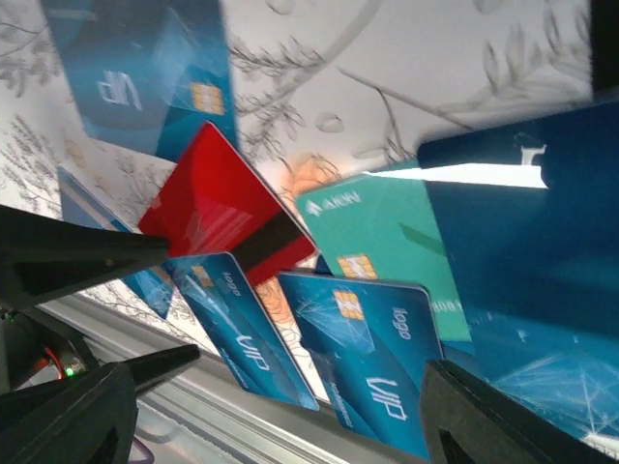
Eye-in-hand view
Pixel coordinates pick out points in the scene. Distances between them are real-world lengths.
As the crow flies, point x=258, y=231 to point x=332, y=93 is 0.06m.
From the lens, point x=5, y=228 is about 0.13m away.
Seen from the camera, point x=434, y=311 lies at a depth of 0.12m.
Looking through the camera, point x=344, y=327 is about 0.14m away.
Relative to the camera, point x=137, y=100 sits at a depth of 0.14m.
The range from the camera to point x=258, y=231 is 0.14m.
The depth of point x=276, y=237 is 0.14m.
